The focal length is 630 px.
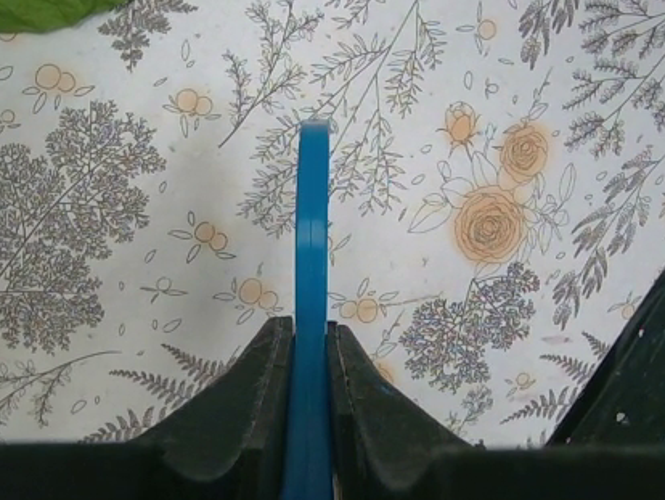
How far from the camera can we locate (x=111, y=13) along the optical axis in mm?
272

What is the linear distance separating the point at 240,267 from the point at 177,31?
0.112 m

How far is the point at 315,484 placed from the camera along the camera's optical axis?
4.12 inches

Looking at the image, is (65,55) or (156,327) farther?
(156,327)

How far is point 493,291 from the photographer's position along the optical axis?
34.0 centimetres

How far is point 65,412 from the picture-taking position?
0.298 metres

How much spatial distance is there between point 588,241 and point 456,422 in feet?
0.402

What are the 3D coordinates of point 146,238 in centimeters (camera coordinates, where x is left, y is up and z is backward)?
(8.7, 0.5, -29.2)

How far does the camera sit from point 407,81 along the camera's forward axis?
0.308m

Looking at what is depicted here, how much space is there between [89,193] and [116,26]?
74 mm

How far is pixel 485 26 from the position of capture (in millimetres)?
312

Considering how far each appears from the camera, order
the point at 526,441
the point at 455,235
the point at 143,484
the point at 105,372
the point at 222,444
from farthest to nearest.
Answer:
1. the point at 526,441
2. the point at 455,235
3. the point at 105,372
4. the point at 222,444
5. the point at 143,484

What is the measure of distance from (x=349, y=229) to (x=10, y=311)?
164mm

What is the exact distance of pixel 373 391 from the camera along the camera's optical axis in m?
0.099

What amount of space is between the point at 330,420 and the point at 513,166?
0.247 m

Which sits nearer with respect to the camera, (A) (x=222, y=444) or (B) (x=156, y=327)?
(A) (x=222, y=444)

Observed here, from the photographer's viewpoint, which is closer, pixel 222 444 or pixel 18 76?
pixel 222 444

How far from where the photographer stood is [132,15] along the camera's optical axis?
274 mm

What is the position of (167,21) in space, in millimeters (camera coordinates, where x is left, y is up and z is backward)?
(73, 101, -278)

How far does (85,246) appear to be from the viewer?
0.940 feet

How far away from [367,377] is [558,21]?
10.88 inches

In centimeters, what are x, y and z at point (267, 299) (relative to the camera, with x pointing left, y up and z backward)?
(3.2, -2.5, -31.1)

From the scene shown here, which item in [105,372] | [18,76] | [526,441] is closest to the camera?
[18,76]
